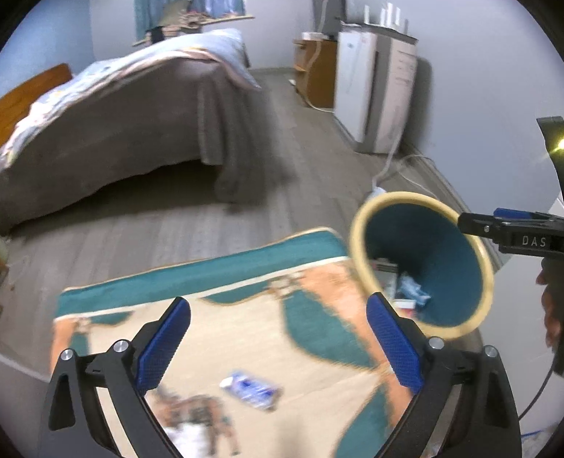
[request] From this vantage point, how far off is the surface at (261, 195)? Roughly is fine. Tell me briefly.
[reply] It's about 75 cm away.
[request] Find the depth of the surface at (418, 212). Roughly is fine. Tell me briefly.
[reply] I'd say 36 cm.
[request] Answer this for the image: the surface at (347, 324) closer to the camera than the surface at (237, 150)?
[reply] Yes
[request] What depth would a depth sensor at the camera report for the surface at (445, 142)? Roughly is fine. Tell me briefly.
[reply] It's about 67 cm away.
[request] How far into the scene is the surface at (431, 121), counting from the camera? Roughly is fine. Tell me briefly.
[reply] Its depth is about 72 cm.
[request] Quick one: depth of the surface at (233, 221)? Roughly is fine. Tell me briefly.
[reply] 68 cm.
